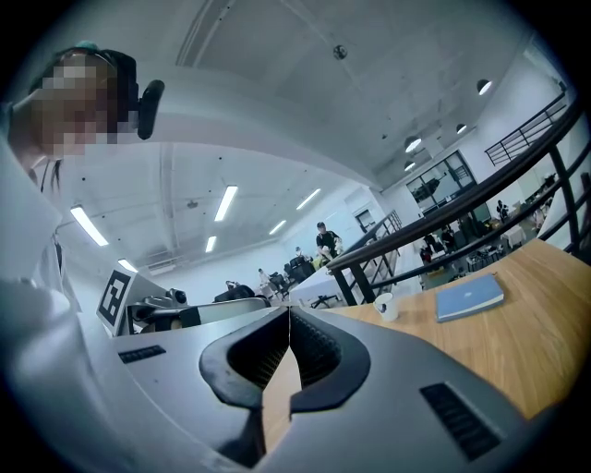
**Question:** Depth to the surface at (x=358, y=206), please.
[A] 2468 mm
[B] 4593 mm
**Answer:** [B] 4593 mm

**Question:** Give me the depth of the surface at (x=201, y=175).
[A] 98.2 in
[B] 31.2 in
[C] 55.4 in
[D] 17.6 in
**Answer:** [A] 98.2 in

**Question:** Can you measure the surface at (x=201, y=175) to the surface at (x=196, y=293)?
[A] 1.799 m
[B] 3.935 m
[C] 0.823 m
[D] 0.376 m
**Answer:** [B] 3.935 m

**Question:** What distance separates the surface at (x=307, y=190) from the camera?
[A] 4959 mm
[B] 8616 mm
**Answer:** [A] 4959 mm

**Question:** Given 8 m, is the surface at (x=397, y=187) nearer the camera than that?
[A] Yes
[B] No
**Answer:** [A] Yes

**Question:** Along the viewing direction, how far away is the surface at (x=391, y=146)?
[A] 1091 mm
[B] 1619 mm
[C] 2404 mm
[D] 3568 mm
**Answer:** [D] 3568 mm

